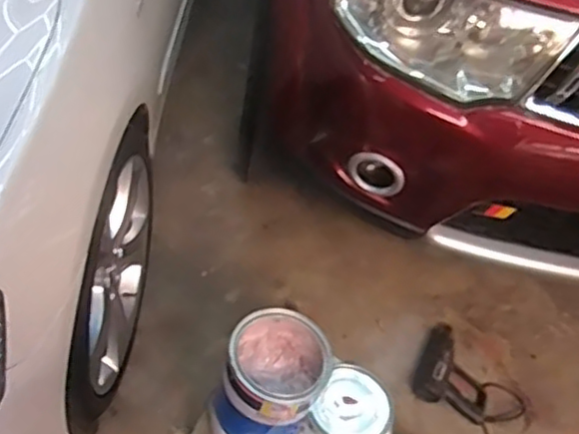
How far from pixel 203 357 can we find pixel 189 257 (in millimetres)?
296

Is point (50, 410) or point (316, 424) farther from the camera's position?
point (316, 424)

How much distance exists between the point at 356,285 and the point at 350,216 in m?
0.289

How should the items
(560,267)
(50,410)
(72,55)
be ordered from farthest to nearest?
(560,267) → (72,55) → (50,410)

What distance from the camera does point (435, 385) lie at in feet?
5.864

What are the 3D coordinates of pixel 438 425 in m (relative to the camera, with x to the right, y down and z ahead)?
(0.380, 0.542, 1.775)

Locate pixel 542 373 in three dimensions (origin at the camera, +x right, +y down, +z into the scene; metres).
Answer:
(0.698, 0.439, 1.954)

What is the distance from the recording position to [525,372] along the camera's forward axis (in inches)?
76.98

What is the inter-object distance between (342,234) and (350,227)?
0.129 ft

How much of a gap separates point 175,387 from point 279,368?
2.182 ft

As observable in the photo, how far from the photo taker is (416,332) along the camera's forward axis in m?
1.935

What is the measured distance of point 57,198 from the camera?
129.3cm

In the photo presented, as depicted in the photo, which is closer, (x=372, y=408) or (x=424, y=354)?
(x=372, y=408)

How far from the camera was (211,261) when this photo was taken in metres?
1.914

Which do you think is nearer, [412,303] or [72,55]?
[72,55]

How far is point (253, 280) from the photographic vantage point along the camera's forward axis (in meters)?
1.922

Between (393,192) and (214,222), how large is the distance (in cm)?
75.2

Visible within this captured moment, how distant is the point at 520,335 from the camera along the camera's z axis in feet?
6.608

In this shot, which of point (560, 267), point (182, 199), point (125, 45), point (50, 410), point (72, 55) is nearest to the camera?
point (50, 410)

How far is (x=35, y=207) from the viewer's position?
4.137 feet

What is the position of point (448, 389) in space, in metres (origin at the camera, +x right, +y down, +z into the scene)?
(0.411, 0.455, 1.801)

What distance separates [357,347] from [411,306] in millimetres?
236

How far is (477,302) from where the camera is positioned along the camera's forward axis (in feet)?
6.731
